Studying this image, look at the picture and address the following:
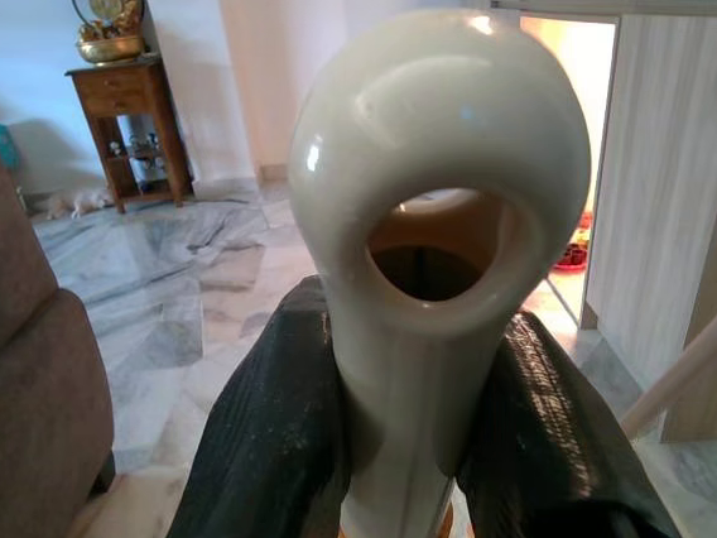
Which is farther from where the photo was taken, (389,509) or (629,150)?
(629,150)

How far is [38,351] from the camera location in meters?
0.838

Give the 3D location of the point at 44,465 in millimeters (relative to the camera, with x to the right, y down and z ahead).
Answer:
(-502, 314, 828)

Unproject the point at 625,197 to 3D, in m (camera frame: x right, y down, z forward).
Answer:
(0.562, -0.151, 1.078)

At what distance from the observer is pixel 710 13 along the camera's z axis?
78.0 centimetres

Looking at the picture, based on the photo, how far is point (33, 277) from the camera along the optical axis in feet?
2.826

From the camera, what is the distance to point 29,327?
841 mm

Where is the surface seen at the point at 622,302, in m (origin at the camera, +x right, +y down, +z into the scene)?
(0.581, 0.073, 1.129)

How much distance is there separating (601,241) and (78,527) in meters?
1.259

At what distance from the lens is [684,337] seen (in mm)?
908

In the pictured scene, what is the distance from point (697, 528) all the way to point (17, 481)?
109.3 cm

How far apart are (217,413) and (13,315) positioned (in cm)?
92.8

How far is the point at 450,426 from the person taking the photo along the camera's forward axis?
0.069m

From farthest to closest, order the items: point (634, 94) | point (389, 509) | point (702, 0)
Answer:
point (634, 94)
point (702, 0)
point (389, 509)

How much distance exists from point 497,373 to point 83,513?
120.3cm

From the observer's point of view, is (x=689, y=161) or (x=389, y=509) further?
(x=689, y=161)

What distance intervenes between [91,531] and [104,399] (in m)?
0.247

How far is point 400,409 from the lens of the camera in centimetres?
6.7

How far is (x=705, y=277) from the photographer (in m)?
0.845

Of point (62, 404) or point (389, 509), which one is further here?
point (62, 404)

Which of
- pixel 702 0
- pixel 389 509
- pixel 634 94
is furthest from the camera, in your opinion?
pixel 634 94

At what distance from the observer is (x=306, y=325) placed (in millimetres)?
71

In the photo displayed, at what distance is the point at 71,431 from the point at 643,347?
1.097 metres
